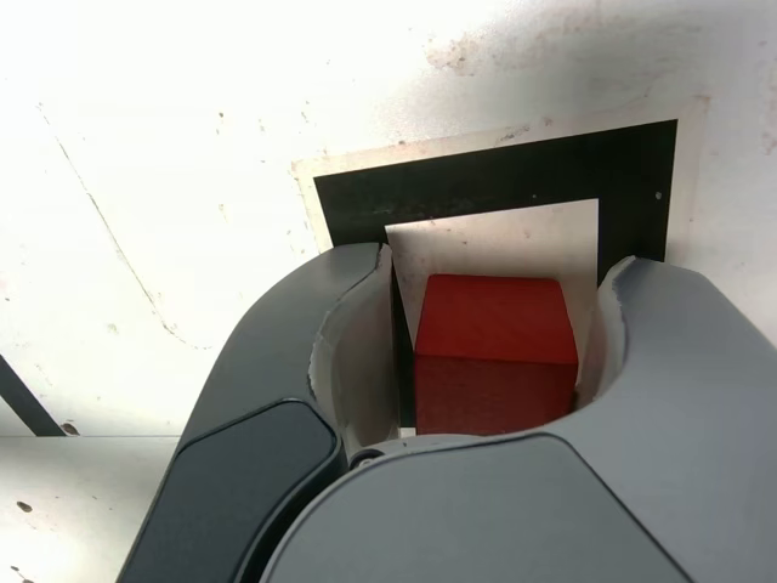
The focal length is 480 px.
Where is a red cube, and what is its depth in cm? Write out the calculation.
Position in the image: (494, 343)
Opposite edges: (415, 354), (576, 354)
Size in pixels = 576 - 415 = 161 px
Real size ~ 3.9 cm
Depth = focal length * real size / size in pixels = 480 * 3.9 / 161 = 11.6 cm
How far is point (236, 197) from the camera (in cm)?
14.9
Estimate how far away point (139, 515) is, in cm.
27.0
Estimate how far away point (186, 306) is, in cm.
17.7
